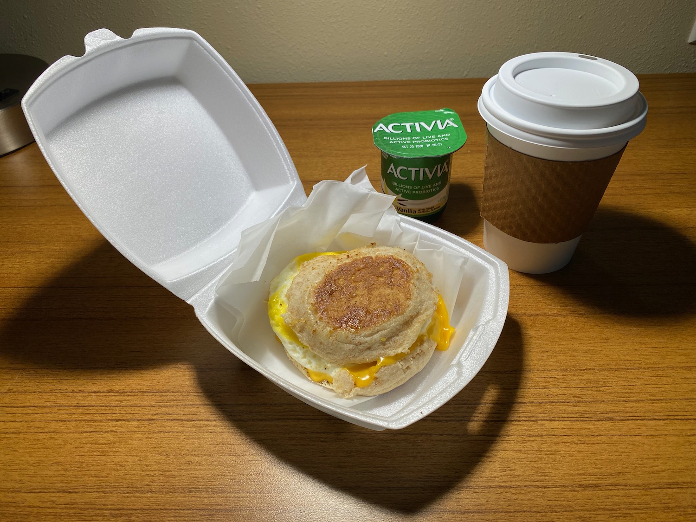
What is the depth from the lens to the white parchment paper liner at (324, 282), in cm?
33.8
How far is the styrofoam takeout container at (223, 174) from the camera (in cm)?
34.8
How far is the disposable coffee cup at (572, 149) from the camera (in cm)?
31.3
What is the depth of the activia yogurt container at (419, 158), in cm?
38.5
